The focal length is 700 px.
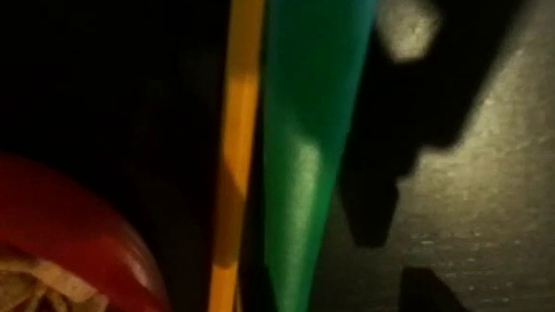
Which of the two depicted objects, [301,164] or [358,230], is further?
[358,230]

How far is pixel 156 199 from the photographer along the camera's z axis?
188 millimetres

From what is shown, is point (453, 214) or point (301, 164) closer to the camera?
point (301, 164)

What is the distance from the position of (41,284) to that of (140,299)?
33 mm

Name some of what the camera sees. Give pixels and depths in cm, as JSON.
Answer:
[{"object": "pencil", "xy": [239, 101], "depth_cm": 16.5}, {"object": "spoon", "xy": [309, 140], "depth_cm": 16.4}]

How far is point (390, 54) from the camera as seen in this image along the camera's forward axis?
170 mm

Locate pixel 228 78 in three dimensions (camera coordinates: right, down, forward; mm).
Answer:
(-12, -18, 164)

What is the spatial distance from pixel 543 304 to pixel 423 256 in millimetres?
44

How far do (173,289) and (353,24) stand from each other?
98 mm

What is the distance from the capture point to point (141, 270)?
0.542 feet

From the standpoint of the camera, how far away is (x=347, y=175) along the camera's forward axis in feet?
0.616

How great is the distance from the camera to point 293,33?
15.2cm

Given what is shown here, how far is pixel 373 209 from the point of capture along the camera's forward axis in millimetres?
194

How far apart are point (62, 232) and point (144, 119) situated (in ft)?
0.123

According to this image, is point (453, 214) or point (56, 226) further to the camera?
point (453, 214)

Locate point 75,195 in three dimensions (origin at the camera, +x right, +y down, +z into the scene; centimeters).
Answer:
(-5.0, 1.0, 17.1)

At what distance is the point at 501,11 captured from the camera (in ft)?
0.546

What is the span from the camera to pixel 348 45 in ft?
0.500
